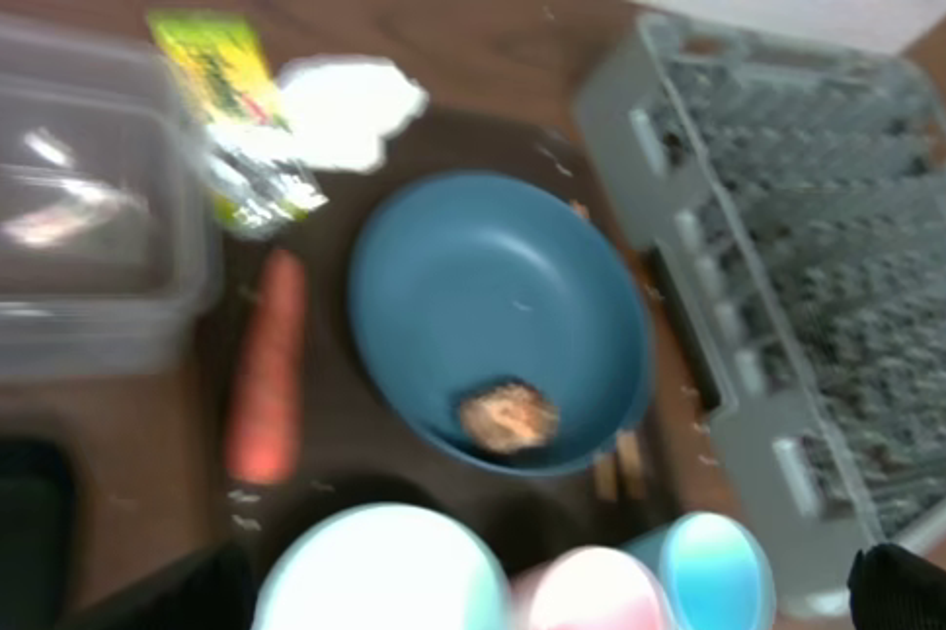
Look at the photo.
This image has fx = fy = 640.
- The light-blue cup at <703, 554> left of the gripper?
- No.
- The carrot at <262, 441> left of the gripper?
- Yes.
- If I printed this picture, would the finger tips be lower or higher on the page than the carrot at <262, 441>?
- Lower.
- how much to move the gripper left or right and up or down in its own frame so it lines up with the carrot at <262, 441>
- Left 14.8 centimetres, then down 10.7 centimetres.
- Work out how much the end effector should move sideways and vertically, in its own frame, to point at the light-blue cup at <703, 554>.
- Right 8.8 centimetres, then down 20.8 centimetres.
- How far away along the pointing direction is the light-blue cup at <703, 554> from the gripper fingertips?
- 22.1 centimetres.
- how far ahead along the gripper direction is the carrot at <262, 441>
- 19.3 centimetres.
